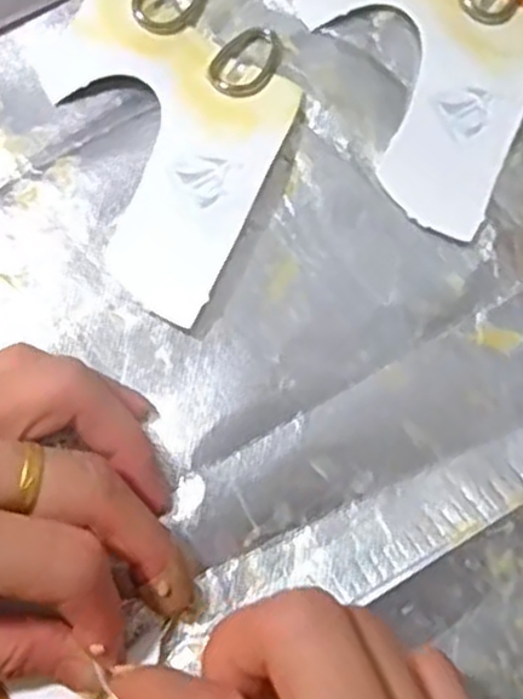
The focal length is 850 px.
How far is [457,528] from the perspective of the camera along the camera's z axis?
0.271 m

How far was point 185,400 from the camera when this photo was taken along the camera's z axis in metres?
0.265

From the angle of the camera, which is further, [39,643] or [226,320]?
[226,320]

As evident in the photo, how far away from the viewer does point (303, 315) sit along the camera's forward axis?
0.917ft

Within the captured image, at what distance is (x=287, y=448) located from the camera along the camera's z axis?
0.270m

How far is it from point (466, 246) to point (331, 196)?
0.153 feet

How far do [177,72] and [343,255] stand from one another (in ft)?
0.272

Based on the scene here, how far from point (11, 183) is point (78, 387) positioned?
8.1 cm

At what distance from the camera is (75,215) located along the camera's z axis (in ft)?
0.890

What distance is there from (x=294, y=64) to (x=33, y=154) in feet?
0.312

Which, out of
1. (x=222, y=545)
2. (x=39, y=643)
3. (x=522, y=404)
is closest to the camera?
(x=39, y=643)

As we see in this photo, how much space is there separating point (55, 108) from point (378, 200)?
11.3 cm

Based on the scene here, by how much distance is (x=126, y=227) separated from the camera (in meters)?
0.269

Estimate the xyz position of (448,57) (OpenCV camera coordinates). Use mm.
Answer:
(63, -101, 304)

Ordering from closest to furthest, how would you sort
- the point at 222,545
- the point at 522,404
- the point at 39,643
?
the point at 39,643, the point at 222,545, the point at 522,404

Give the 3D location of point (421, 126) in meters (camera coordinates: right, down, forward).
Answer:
(0.052, -0.075, 0.296)

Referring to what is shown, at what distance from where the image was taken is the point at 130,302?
26.7 cm

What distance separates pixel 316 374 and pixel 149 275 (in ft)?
0.202

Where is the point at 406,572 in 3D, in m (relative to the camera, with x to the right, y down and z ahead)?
(0.041, 0.066, 0.265)

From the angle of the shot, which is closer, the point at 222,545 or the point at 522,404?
the point at 222,545

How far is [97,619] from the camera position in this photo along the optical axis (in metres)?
0.221

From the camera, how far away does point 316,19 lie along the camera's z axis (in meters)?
0.304
